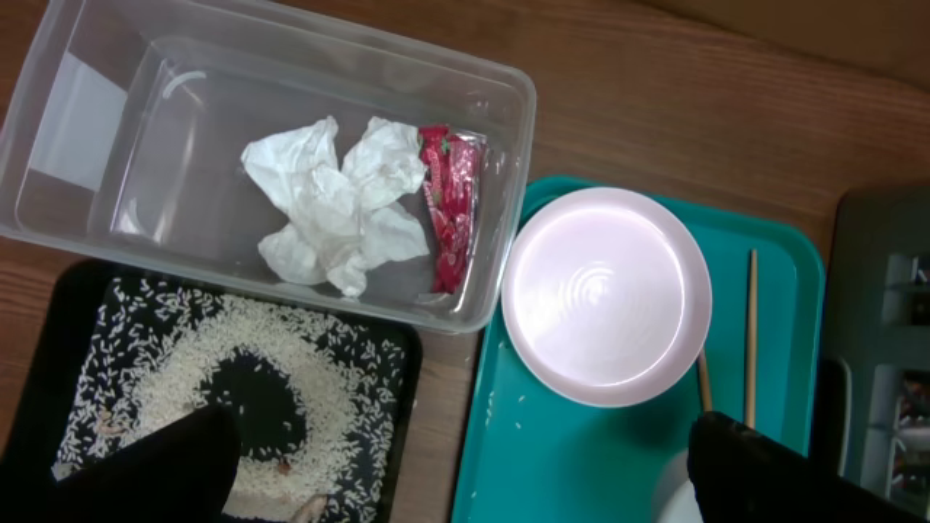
- Determine the left-right offset of the black tray at x=39, y=422 from the fingertips.
- Roughly 0.321 meters to the left.
- find the forward offset of the black tray at x=39, y=422 from the fingertips along the approach axis
- Approximately 0.192 meters.
